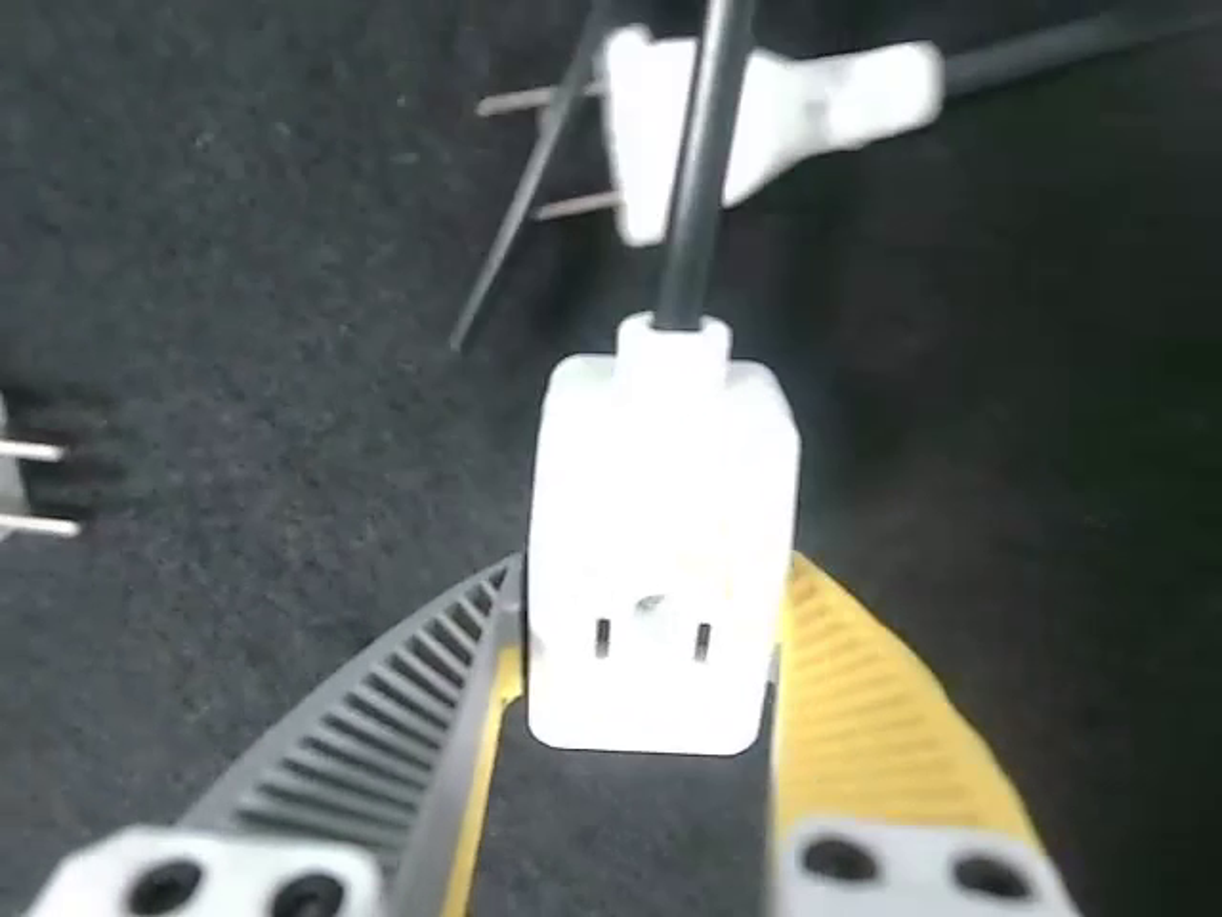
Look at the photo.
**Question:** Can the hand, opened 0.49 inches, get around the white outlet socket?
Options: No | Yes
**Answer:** No

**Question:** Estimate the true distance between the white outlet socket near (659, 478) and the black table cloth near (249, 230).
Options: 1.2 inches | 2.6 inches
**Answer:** 2.6 inches

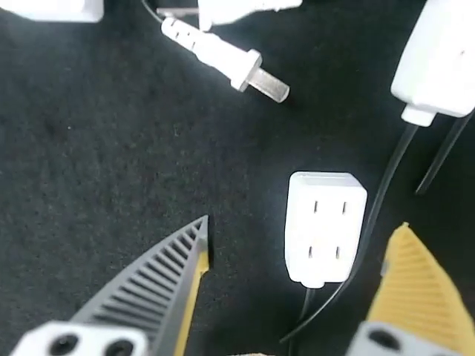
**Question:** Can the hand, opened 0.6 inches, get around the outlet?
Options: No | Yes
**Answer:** No

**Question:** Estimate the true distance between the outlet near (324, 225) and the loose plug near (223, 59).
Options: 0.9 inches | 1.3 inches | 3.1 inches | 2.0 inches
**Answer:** 3.1 inches

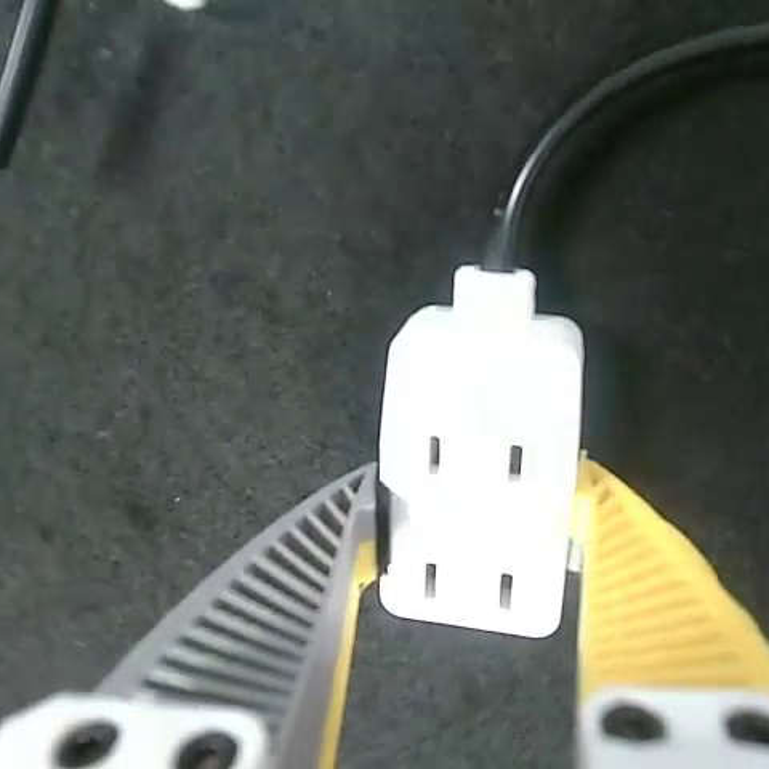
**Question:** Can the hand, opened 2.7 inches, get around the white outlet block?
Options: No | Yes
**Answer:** Yes

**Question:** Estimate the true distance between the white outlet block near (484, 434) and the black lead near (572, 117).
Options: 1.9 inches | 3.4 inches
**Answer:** 1.9 inches

